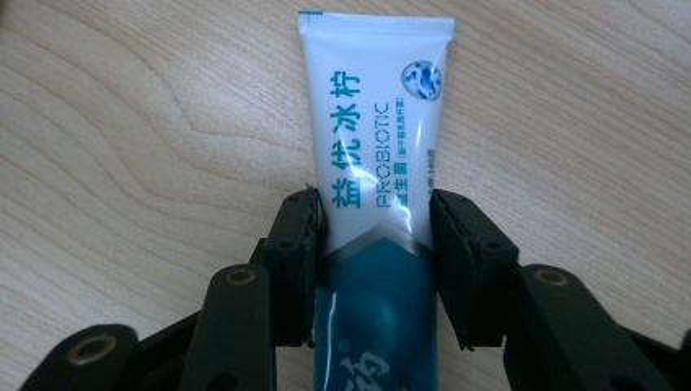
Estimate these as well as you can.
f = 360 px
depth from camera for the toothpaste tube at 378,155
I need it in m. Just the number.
0.086

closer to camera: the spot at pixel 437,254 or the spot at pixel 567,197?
spot at pixel 437,254

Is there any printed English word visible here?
Yes, the word PROBIOTIC is printed in view.

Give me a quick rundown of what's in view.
A white and teal tube, likely toothpaste, sits between two black gripper fingers with brass-colored rings at their joints. The tube has Chinese characters and the word PROBIOTIC on it. Behind it is a light wood-grain surface.

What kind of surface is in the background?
It's a light tan surface with a wood-grain pattern.

